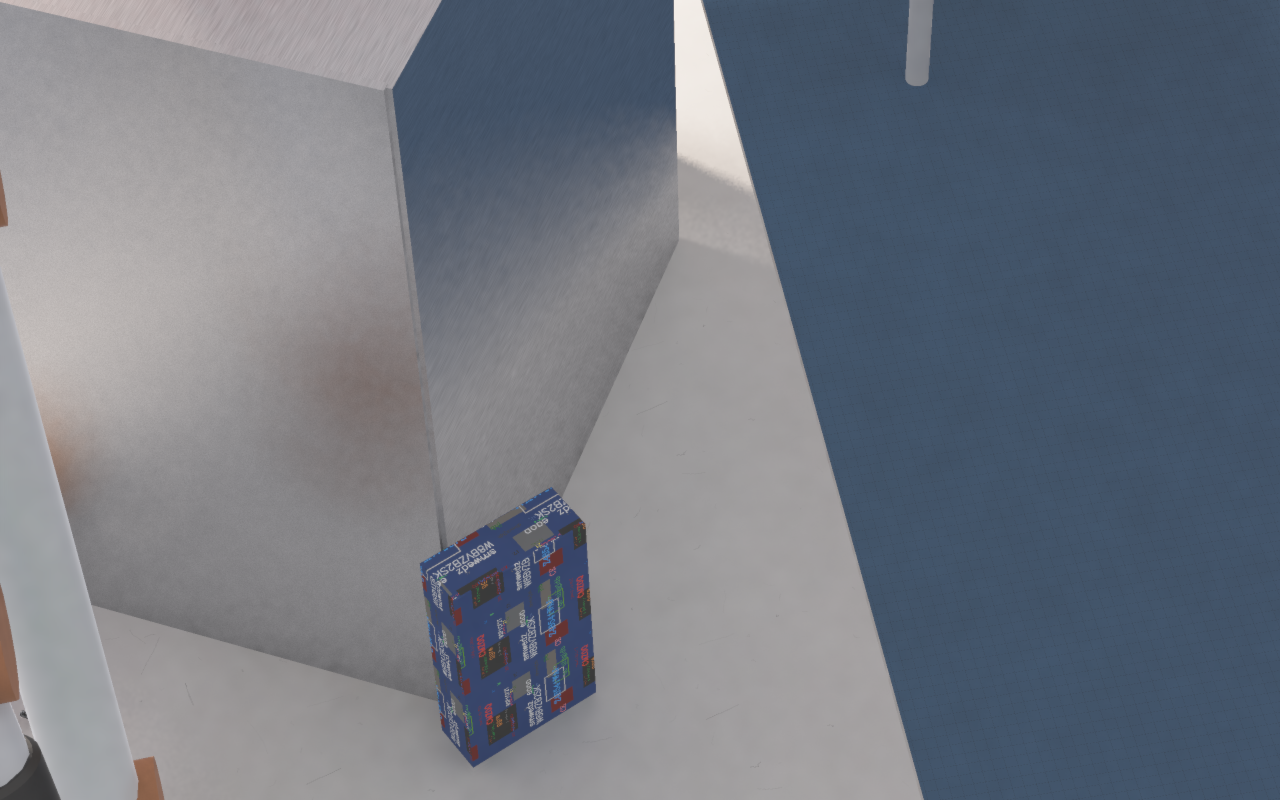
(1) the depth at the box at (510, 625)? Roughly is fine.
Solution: roughly 6 feet
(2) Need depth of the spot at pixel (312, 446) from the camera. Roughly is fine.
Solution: roughly 6 feet
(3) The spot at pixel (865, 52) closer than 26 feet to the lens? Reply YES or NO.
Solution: YES
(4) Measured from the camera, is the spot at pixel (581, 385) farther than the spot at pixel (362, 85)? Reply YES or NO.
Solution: YES
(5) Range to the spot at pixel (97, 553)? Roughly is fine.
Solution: roughly 7 feet
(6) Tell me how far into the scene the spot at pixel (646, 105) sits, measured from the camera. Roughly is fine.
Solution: roughly 7 feet
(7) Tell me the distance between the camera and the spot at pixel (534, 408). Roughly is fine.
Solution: roughly 7 feet
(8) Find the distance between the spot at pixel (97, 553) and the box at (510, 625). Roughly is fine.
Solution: roughly 1 foot
